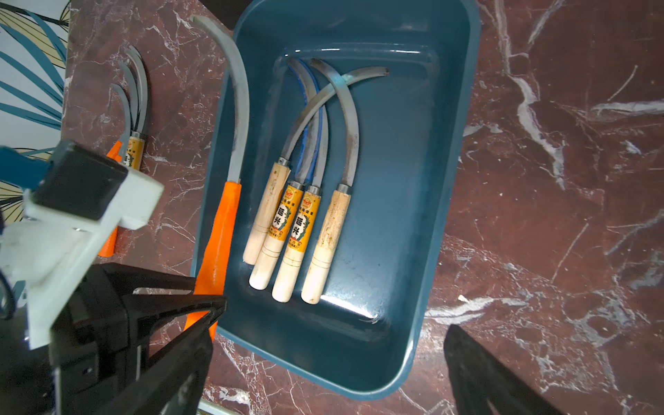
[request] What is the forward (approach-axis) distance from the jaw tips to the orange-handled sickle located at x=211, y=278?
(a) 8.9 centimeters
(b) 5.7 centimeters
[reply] a
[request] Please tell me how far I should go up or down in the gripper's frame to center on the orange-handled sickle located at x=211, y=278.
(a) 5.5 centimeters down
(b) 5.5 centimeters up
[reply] a
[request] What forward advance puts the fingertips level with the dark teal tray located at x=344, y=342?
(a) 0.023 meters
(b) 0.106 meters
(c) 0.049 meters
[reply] b
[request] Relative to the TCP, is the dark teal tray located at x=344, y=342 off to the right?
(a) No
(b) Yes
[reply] b
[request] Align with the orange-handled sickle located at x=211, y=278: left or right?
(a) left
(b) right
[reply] a
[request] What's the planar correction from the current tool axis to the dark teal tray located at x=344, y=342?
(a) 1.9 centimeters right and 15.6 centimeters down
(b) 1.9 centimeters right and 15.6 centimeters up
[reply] a
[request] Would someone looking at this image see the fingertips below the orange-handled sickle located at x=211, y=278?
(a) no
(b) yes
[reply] b
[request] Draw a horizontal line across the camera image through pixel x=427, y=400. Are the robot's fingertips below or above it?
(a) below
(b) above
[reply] b
